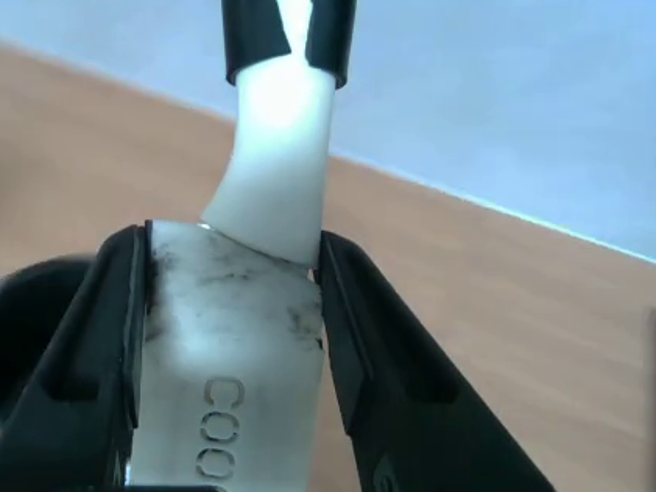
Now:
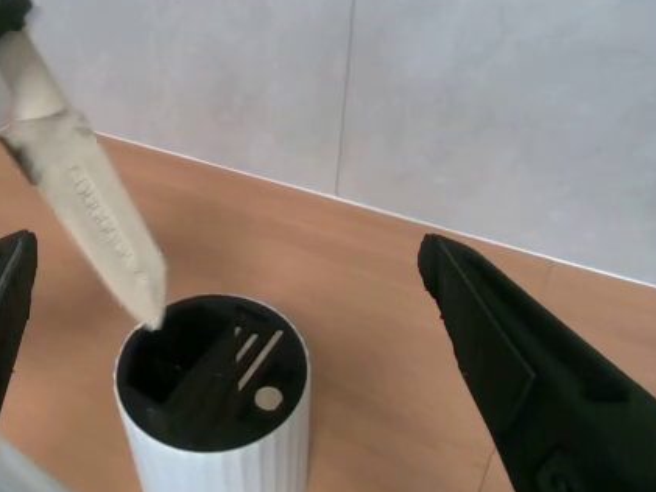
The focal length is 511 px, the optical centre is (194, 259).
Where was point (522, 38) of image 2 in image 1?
out of view
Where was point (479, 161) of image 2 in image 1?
[424, 98]
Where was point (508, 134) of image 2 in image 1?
[460, 69]
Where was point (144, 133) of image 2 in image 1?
[48, 42]
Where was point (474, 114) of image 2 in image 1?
[425, 42]
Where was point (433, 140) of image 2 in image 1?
[377, 71]
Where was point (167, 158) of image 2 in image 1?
[76, 75]
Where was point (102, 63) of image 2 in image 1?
out of view
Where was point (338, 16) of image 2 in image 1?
out of view
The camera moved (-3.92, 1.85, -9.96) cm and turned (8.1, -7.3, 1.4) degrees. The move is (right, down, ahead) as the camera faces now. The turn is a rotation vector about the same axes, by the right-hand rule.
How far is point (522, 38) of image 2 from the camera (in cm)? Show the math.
Same point in image 1: out of view, so can't triangulate
Depth: about 55.9 cm
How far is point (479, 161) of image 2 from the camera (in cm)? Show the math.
Same point in image 1: (424, 98)
Lens distortion: small
Corrected for the turn = (424, 98) rotated by (-8.1, 7.3, -1.4) degrees = (494, 160)
Parallax in x = 494 - 479 = 15 px
Pixels from centre = 494 - 194 = 300 px
Depth = (focal length * move right - pixels from centre * move ahead) / parallax = (511 * (-3.92) - 300 * (-9.96)) / 15 = (-2003.12 - (-2988)) / 15 = 984.88 / 15 = 65.7 cm
